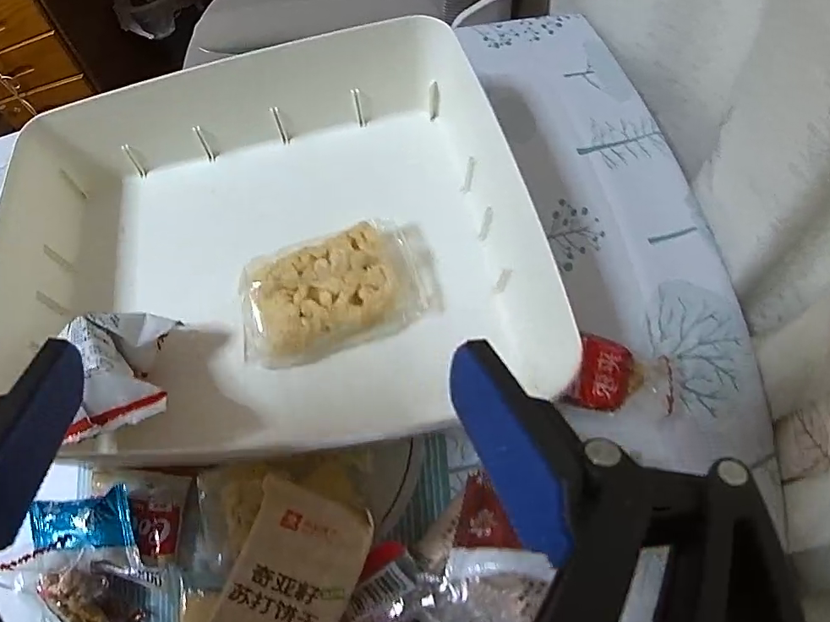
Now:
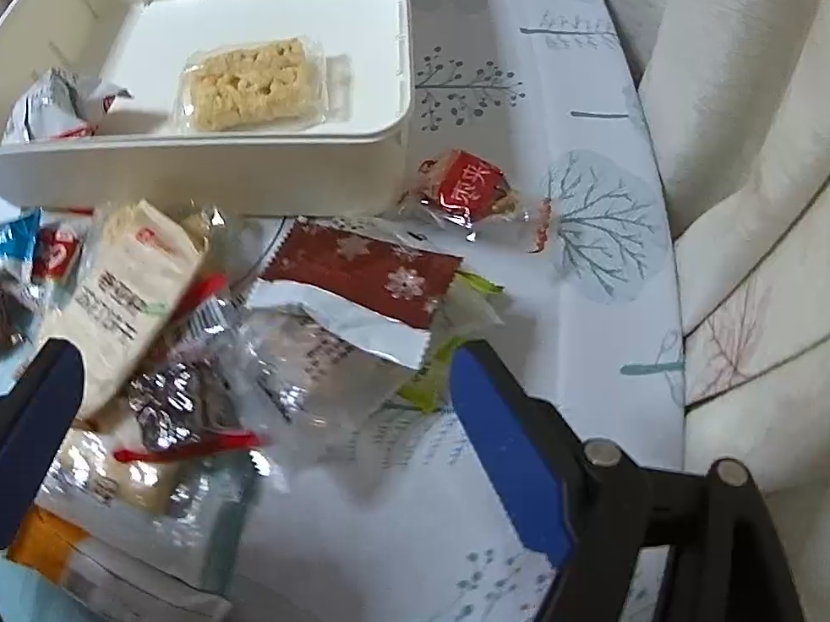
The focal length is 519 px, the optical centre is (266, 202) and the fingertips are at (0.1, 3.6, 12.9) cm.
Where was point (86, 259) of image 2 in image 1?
[201, 533]
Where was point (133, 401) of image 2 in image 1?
out of view
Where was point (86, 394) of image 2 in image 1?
out of view
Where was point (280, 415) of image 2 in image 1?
out of view
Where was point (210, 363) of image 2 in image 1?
out of view
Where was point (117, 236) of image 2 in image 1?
[249, 520]
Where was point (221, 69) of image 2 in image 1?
[292, 280]
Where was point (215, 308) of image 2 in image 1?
[396, 571]
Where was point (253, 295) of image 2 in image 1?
[452, 564]
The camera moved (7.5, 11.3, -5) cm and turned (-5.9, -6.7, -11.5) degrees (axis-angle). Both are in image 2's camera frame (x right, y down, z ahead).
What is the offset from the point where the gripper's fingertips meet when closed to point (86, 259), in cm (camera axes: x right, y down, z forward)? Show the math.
Match in image 1: (201, 533)
Lens distortion: too large to triangulate
Depth ~ 31.4 cm
Right of the camera ~ -11.4 cm
Down from the camera ~ 3.6 cm
Offset = (right, down, depth) - fingertips = (-11.4, 3.6, 31.4) - (0.1, 3.6, 12.9) = (-11.5, 0.0, 18.5) cm
Between the fingers? no
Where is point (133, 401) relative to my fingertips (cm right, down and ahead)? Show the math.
Match in image 1: out of view, so can't triangulate
Depth ~ 23.5 cm
Right of the camera ~ -6.5 cm
Down from the camera ~ 9.7 cm
Offset = (right, down, depth) - fingertips = (-6.5, 9.7, 23.5) - (0.1, 3.6, 12.9) = (-6.6, 6.1, 10.6) cm
Between the fingers? no
